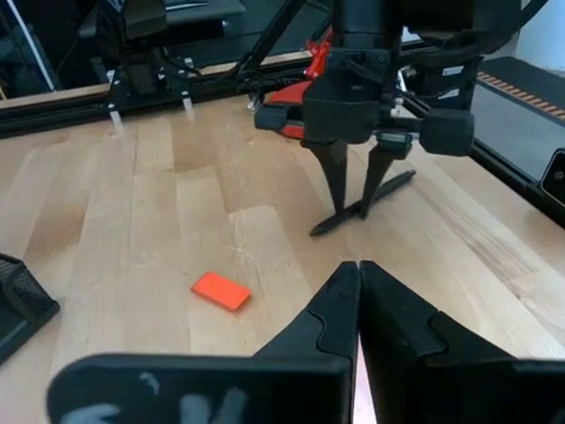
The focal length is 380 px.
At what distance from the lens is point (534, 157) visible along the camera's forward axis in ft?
5.630

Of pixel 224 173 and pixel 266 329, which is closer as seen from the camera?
pixel 266 329

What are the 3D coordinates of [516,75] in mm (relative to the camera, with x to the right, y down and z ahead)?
(1622, -946, 2510)

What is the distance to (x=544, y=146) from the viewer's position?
5.813ft

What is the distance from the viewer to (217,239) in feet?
1.176

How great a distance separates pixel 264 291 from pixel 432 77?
0.570 metres

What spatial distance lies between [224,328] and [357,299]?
219 mm

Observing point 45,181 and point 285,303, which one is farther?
point 45,181

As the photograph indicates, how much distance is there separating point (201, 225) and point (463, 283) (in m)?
0.240

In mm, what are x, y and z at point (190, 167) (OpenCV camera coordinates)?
(-109, -53, 468)

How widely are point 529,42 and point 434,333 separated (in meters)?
3.315

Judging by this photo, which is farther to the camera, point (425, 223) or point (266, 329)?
point (425, 223)

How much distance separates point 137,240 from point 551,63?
3.153 metres

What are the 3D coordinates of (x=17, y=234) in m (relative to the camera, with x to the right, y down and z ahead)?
(-0.261, 0.023, 0.397)

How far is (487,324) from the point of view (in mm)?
256

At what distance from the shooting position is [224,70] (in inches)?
26.73

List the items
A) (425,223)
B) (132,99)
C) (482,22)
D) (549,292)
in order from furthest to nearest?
(132,99) > (425,223) > (549,292) > (482,22)

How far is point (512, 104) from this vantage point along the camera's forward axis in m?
2.185

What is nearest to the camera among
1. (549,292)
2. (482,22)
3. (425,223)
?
(482,22)

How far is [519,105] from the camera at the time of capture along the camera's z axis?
7.089 ft

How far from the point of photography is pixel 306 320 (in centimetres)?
7.1

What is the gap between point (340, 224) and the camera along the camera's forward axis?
35.7 centimetres

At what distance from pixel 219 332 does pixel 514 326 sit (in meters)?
0.209
